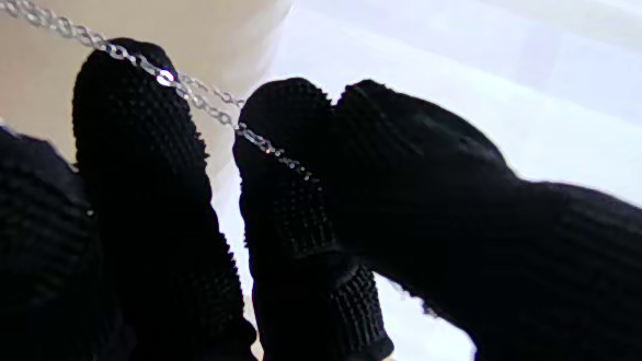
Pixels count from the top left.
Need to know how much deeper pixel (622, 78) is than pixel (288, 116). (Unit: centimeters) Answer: 31.4 cm
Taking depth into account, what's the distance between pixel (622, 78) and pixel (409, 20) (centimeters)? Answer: 13.5 cm
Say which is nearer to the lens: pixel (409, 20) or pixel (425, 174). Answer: pixel (425, 174)
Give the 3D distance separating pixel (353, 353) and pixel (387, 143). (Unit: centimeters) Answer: 4.2 cm
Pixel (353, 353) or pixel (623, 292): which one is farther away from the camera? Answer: pixel (353, 353)
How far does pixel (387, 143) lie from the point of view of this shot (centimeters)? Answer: 8.5 cm
